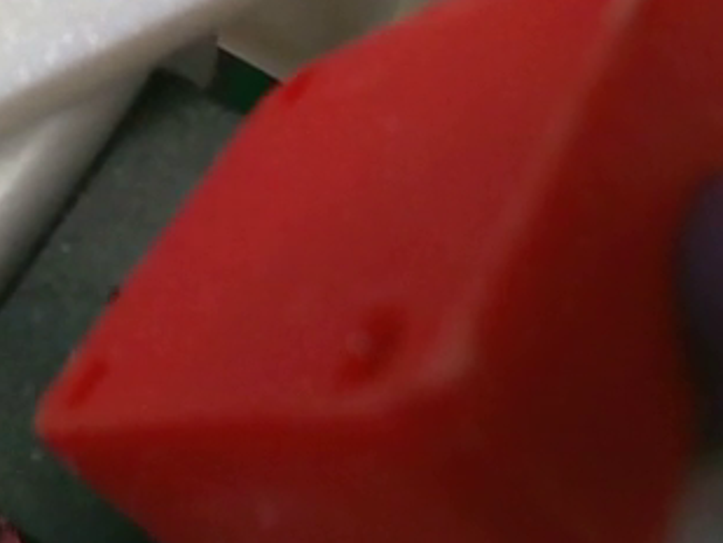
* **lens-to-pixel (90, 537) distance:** 50 millimeters
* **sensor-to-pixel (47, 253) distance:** 51 millimeters
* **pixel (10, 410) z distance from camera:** 50 millimeters
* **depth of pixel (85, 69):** 47 millimeters
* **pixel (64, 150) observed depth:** 50 millimeters
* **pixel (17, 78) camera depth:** 46 millimeters
